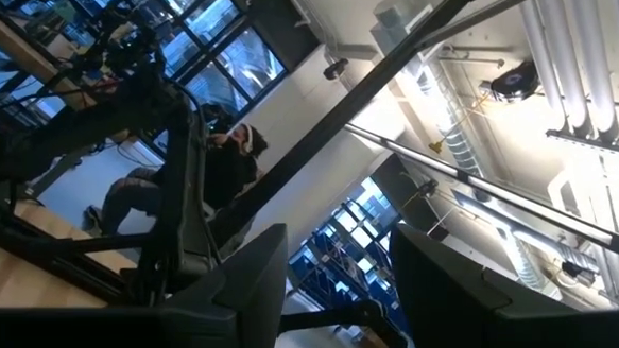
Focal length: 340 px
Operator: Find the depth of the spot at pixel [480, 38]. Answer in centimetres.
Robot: 277
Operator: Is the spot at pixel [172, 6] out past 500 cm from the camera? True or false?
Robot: False
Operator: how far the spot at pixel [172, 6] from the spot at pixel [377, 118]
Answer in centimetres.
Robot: 268
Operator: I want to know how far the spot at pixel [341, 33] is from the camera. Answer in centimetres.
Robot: 436
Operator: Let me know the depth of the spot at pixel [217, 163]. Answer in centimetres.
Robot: 222
